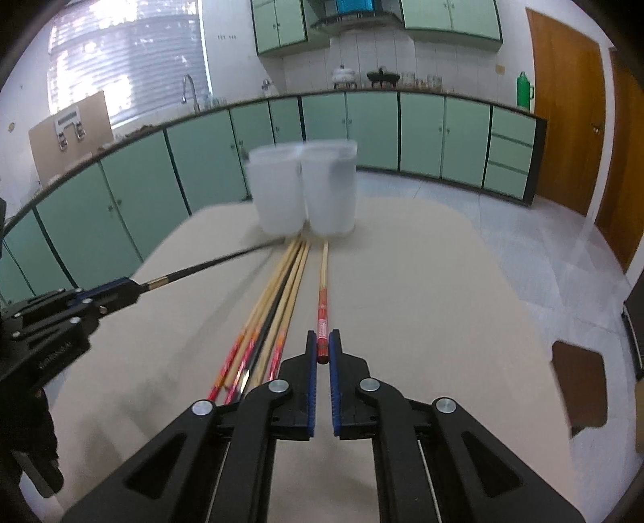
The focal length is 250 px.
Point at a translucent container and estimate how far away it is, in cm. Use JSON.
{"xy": [327, 160], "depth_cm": 26.9}
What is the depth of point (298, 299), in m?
0.266
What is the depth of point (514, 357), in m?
0.172
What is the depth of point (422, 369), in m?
0.186
